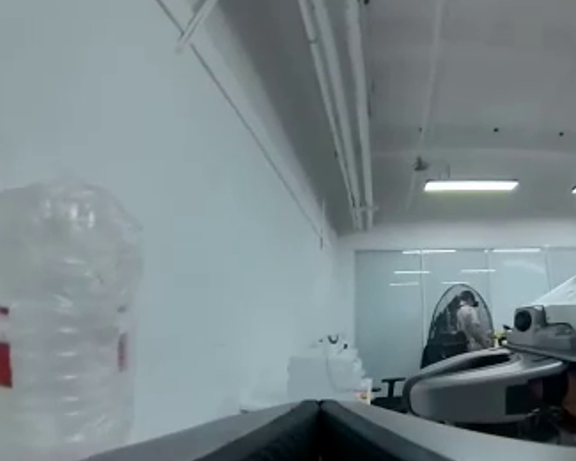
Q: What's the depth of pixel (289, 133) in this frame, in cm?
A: It's 221.5 centimetres away.
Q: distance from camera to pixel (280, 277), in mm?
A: Maybe 1791 millimetres.
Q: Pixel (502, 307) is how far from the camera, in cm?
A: 298.6 centimetres from the camera.
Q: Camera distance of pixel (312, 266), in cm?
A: Roughly 261.8 centimetres from the viewpoint.
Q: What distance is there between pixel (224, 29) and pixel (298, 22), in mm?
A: Around 984 millimetres.
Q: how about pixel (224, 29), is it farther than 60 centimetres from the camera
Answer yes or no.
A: Yes
